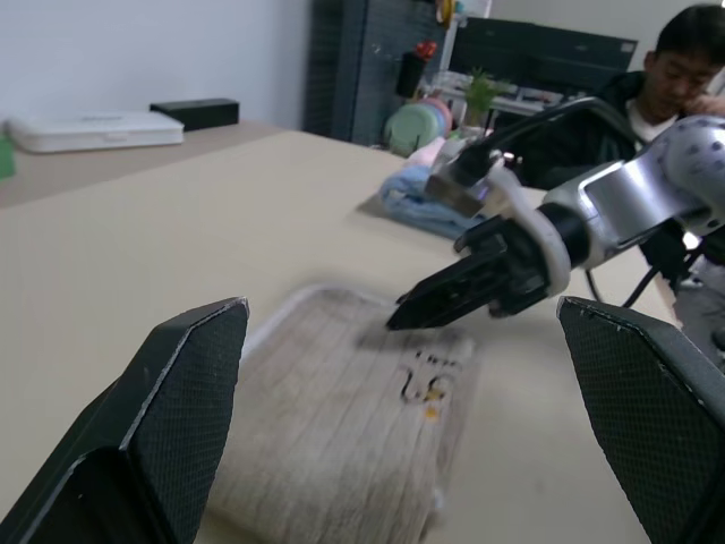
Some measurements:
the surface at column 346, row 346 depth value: 278mm
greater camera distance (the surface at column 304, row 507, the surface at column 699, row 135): the surface at column 699, row 135
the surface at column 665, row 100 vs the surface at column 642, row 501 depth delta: 969mm
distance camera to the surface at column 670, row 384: 66mm
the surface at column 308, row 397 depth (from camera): 234mm
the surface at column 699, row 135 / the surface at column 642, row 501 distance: 270mm
